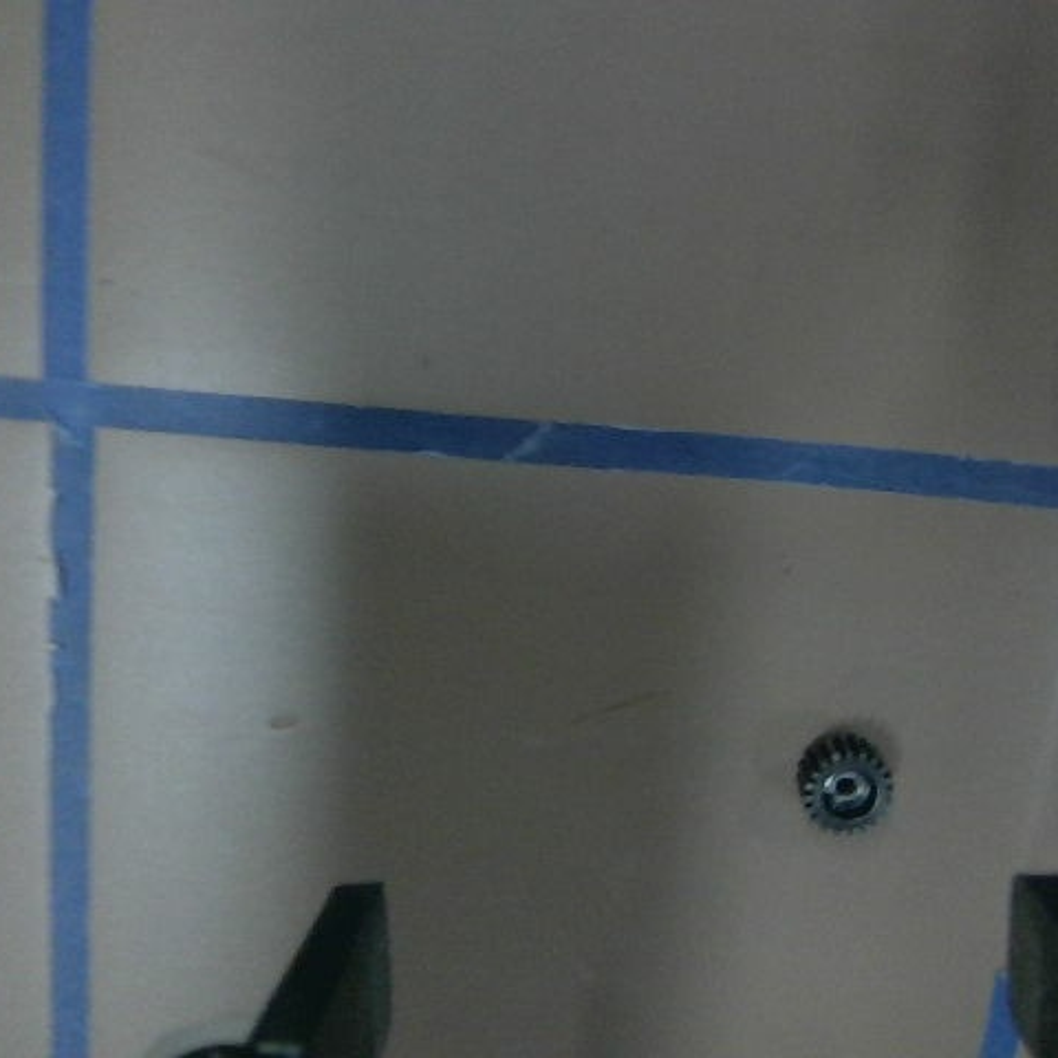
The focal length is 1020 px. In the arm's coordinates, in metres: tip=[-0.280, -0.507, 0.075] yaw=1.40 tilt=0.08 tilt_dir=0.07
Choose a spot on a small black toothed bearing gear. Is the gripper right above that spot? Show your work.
Small black toothed bearing gear: pixel (843, 776)
Where the gripper would land: (659, 702)
Offset right in the image ≈ 0.044 m
Offset up in the image ≈ -0.018 m
Image right, in the arm's axes = (cos(yaw), sin(yaw)) = (cos(1.40), sin(1.40)) = (0.170, 0.985)
Image up, in the arm's axes = (-sin(yaw), cos(yaw)) = (-0.985, 0.170)
Move = offset right × image right + offset up × image up = 0.044 × (0.170, 0.985) + (-0.018) × (-0.985, 0.170) = (0.025, 0.040) m
Goal = tip + move = (-0.280, -0.507) + (0.025, 0.040) = (-0.255, -0.467) m
Length of the move = √(0.025² + 0.040²) = 0.047 m
Lined up (within 0.02 m)? 0.047 ≥ 0.02, so no
